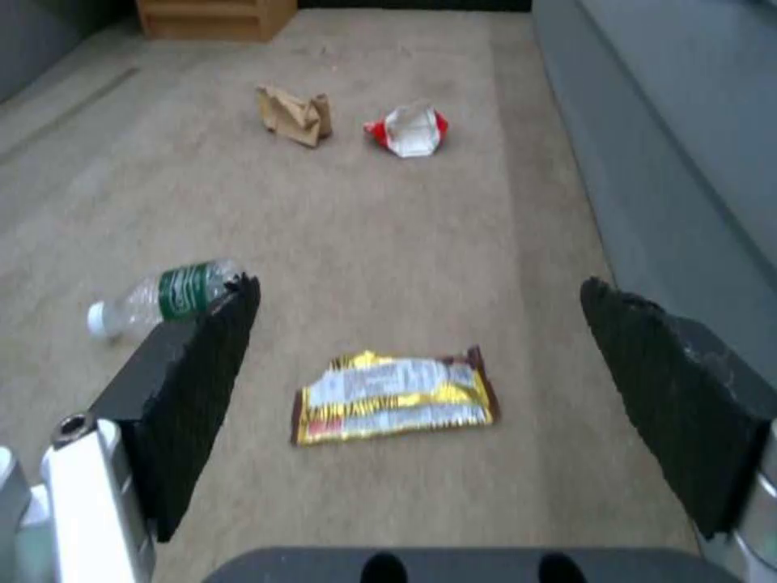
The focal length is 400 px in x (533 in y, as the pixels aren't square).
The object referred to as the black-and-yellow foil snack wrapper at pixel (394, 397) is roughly 204 mm long.
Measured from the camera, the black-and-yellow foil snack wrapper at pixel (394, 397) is 407 mm away.
